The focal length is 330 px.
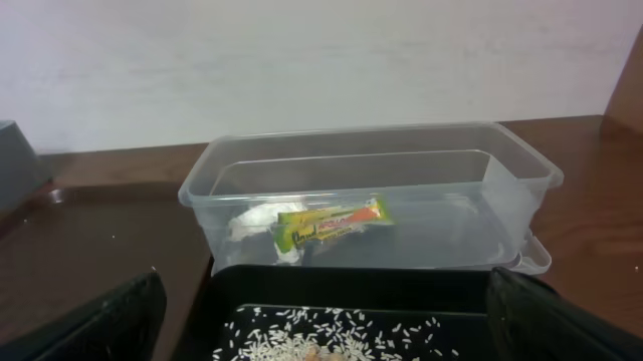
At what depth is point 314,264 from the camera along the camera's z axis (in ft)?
0.979

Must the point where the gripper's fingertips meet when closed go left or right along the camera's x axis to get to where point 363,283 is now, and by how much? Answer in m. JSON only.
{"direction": "right", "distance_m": 0.037}

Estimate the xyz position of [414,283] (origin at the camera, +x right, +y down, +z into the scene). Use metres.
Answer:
(0.076, 0.083, 0.259)

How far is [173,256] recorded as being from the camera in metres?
0.348

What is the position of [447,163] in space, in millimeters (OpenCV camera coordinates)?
(148, -18, 374)

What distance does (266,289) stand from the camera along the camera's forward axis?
0.920 ft

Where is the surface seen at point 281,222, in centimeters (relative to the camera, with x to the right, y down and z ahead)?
(-3.3, 3.8, 29.3)

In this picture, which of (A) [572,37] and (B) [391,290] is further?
(A) [572,37]

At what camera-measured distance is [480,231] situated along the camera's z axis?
342 millimetres

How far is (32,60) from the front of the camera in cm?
53.5

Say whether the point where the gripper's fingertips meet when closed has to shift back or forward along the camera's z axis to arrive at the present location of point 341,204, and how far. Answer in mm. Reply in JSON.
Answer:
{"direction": "forward", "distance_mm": 173}

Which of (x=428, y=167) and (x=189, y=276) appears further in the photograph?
(x=428, y=167)

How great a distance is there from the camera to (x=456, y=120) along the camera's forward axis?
23.82 inches

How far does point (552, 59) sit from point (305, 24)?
422 millimetres

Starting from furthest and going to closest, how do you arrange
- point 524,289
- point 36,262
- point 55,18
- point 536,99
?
point 536,99 → point 55,18 → point 36,262 → point 524,289

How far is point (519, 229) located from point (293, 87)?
412 millimetres

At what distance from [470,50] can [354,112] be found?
21.8cm

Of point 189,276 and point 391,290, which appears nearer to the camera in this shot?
point 391,290

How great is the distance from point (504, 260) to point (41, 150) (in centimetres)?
78.6

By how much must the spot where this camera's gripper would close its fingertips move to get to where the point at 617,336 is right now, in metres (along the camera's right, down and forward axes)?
(0.053, -0.007, -0.037)

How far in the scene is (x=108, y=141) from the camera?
61.4cm

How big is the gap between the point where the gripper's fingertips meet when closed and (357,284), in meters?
0.183

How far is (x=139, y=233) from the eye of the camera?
38.7 cm

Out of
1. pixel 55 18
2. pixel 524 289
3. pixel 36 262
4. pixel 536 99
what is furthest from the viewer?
pixel 536 99

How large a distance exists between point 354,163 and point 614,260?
0.265 meters

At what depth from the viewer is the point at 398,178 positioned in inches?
15.17

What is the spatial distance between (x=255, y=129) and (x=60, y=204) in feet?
1.039
